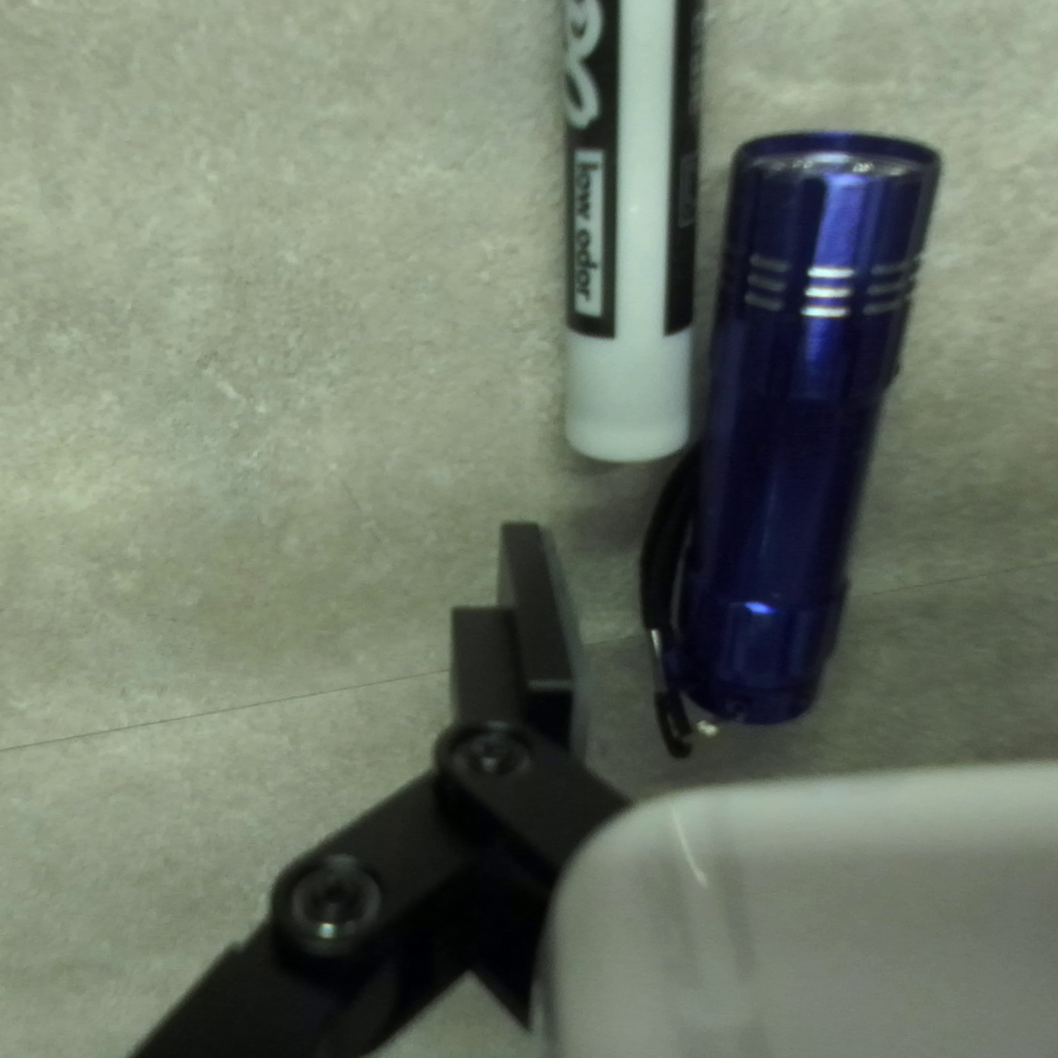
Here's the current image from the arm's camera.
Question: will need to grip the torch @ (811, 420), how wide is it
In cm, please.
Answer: 2.3 cm

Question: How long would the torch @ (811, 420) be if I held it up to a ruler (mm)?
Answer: 89 mm

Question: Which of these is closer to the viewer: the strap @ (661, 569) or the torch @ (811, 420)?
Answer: the torch

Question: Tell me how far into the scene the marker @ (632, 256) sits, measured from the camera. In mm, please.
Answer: 137 mm

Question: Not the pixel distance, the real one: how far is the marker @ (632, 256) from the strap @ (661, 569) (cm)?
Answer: 5.9 cm

